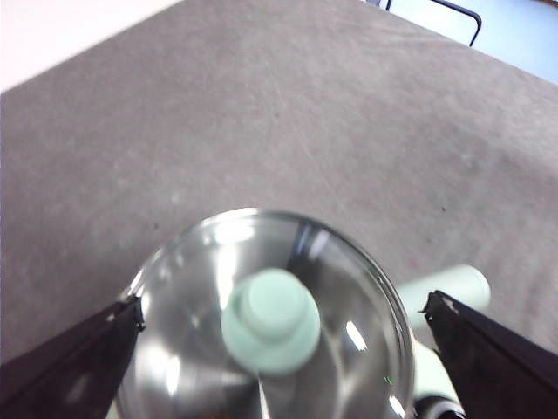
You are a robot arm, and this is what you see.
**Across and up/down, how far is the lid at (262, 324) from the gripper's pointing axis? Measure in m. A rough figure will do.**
It's 0.01 meters left and 0.04 meters down in the gripper's frame.

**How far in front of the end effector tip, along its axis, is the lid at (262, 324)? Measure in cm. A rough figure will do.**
5 centimeters in the pointing direction.

